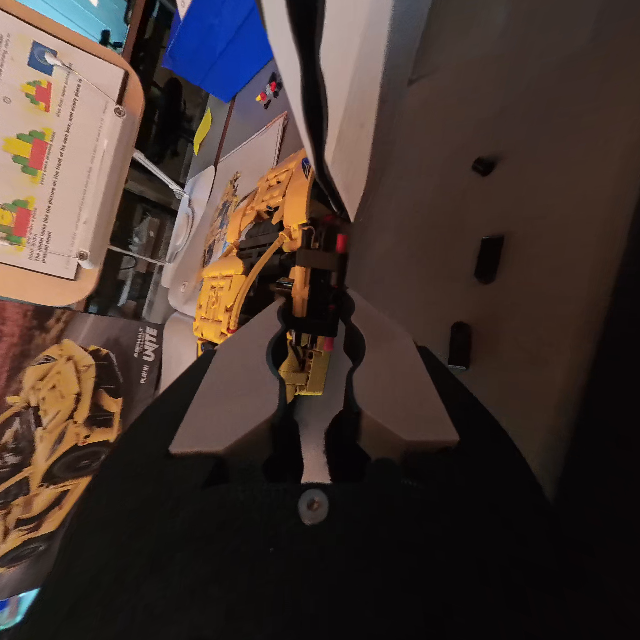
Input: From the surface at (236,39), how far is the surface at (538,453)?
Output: 52.7 centimetres
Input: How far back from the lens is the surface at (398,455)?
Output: 6.4 centimetres
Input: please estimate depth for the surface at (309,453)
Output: 19.4 centimetres
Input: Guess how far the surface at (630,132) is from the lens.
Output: 10.7 centimetres
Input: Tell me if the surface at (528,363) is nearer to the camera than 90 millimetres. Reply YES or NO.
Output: NO
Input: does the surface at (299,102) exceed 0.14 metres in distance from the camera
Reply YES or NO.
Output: NO
